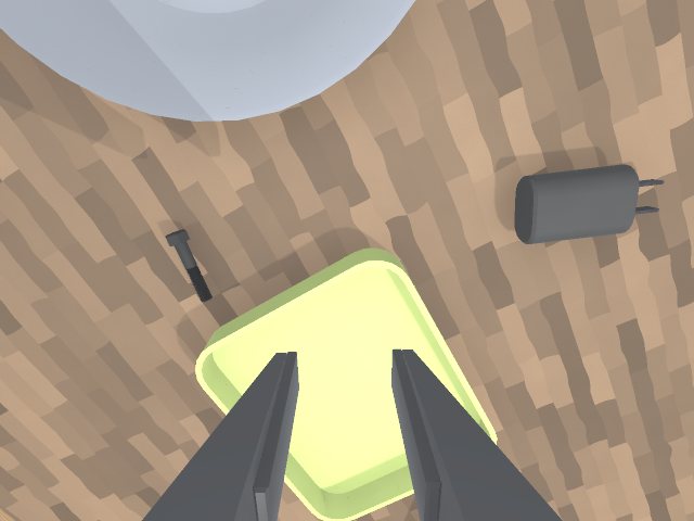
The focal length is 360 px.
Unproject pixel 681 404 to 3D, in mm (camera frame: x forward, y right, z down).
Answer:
(218, 206, 88)

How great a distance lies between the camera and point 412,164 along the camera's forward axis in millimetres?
167

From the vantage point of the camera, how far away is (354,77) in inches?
6.06

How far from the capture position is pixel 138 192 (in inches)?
6.58

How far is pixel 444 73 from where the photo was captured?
154 mm

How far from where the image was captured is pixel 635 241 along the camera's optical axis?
0.599 feet

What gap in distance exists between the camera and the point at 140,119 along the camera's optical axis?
15.7cm

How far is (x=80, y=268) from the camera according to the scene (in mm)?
178

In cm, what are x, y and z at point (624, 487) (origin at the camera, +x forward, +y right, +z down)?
(24.1, 18.7, 15.4)

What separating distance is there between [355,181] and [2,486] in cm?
28.9

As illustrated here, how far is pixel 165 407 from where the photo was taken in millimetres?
208

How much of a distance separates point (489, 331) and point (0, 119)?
255 millimetres

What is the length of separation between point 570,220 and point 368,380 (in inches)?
5.12

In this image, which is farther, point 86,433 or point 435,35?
point 86,433

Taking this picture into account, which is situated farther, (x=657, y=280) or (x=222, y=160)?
(x=657, y=280)

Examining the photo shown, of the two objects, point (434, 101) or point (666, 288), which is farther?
point (666, 288)

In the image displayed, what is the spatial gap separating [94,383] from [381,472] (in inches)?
7.01
